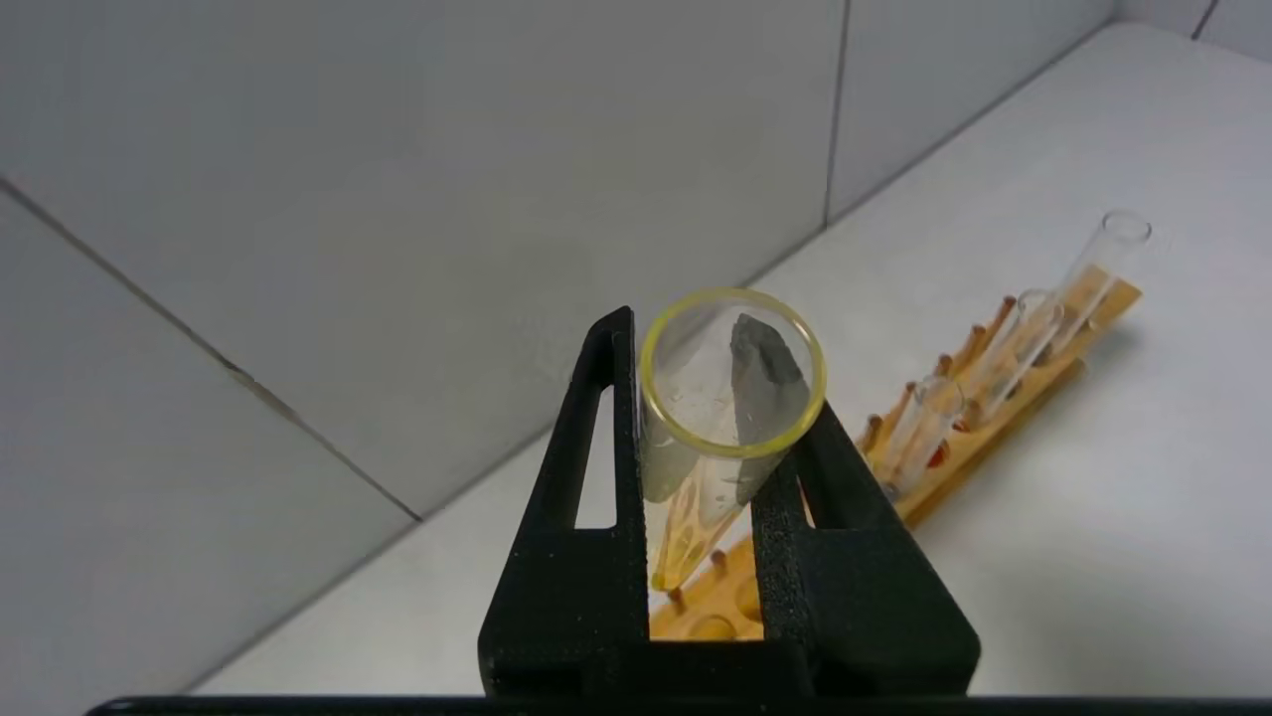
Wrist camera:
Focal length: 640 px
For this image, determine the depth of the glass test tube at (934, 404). The depth is 33.2 cm.
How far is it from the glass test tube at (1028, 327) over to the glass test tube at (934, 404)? ~9.2 cm
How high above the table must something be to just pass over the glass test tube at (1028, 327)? It reaches 9.2 cm.
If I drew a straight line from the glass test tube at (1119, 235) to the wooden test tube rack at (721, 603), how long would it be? Approximately 43.9 cm.
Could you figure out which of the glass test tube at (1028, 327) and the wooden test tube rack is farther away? The glass test tube is the more distant one.
